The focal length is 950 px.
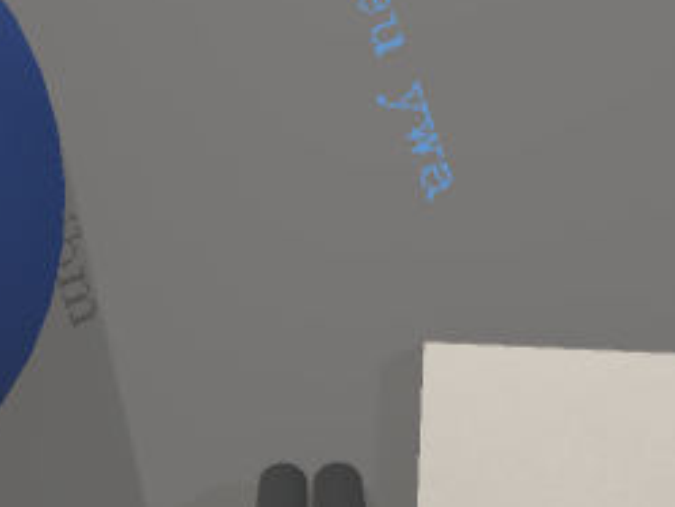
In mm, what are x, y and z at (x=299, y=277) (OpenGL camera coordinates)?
(-5, -3, -118)

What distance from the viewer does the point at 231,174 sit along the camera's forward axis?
0.120m

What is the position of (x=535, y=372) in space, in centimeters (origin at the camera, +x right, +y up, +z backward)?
(2.3, -1.4, -11.0)

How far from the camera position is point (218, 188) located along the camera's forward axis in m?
0.120

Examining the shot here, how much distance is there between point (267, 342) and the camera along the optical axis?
119 millimetres

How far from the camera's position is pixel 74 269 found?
123 mm

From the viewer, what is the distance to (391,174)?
4.59 inches

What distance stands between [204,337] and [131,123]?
29 mm

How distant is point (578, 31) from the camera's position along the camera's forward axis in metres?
0.113

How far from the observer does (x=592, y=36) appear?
113 millimetres

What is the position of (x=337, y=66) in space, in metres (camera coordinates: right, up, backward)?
(0.000, 0.023, -0.118)

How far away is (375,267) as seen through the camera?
11.7 centimetres

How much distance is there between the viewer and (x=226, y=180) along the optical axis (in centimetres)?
12.0
